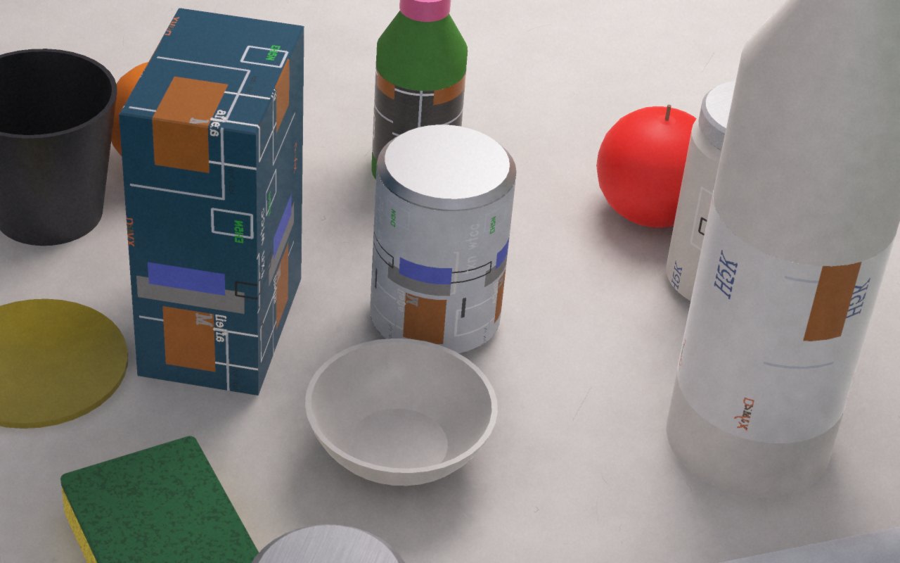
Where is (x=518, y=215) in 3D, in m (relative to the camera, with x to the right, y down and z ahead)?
(0.042, -0.040, 1.058)

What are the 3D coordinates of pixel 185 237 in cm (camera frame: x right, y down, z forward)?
(-13.2, -2.2, 85.9)

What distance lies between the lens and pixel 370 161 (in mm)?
1091

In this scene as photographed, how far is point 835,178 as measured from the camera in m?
0.757

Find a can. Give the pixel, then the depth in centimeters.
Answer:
[441, 236], 89.5 centimeters

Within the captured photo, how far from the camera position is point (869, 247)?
79.0 cm

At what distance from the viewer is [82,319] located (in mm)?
954

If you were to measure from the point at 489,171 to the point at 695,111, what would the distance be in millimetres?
297

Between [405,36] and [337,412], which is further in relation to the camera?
[405,36]

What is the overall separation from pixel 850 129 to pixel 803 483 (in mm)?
227

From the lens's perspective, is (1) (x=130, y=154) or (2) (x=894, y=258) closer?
(1) (x=130, y=154)

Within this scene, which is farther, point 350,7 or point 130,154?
point 350,7

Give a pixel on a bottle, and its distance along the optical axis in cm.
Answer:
(418,72), 100.8 cm

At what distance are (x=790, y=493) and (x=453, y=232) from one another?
0.722ft

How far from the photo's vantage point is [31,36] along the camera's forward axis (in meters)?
1.176

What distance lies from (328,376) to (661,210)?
9.61 inches

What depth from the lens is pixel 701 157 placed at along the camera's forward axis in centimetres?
94.3

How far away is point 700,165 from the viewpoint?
945mm

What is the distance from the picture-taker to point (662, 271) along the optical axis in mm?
1025
